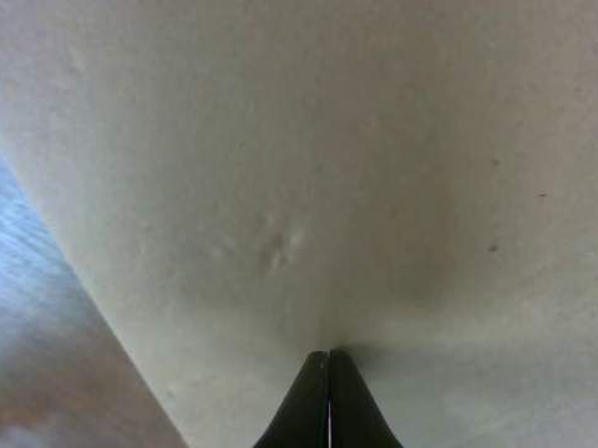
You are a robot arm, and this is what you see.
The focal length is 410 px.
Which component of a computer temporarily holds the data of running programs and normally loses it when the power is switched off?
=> Random-access memory (RAM).
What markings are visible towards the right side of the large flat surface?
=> There are a few small dark specks on the surface.
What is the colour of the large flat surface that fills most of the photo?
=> The large flat surface is a brownish beige.
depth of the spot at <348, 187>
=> approximately 9.2 cm
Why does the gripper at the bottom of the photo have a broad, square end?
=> It does not; it tapers to a point.
